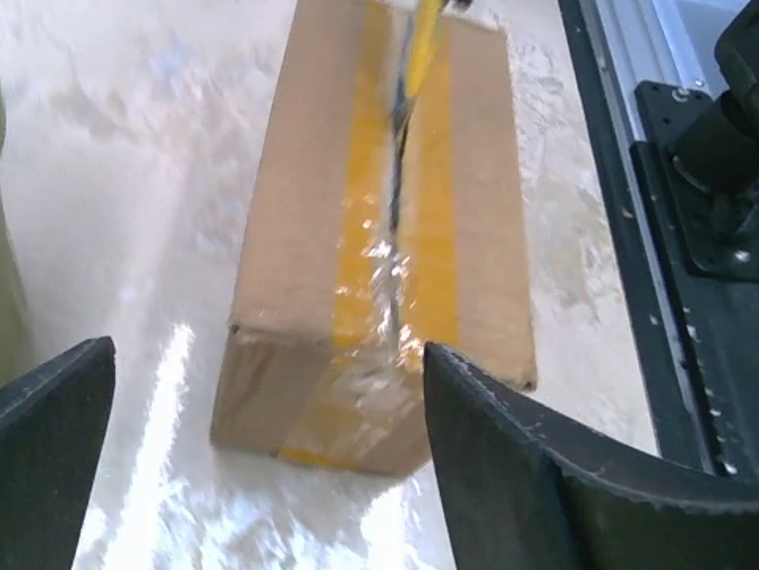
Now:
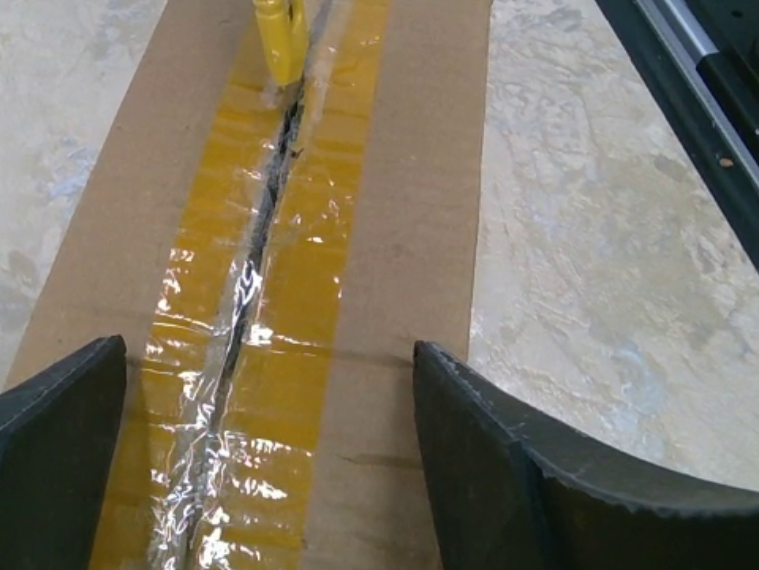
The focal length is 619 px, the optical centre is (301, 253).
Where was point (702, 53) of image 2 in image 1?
[636, 139]
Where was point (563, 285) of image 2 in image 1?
hidden
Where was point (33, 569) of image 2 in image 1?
on the gripper
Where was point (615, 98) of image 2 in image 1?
[567, 146]
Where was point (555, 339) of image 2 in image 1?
hidden
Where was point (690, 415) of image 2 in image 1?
[545, 343]
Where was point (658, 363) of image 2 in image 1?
[536, 307]
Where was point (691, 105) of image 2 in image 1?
[617, 169]
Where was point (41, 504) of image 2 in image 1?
on the gripper
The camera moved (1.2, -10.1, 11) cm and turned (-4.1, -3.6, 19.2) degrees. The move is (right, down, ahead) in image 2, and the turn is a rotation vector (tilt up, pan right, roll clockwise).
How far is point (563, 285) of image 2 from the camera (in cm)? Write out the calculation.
Match in image 1: hidden, so can't triangulate
Estimated depth ≈ 30.5 cm
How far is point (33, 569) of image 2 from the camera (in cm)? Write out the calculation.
Match in image 1: it moves with the camera, so can't triangulate
Estimated depth ≈ 9.6 cm
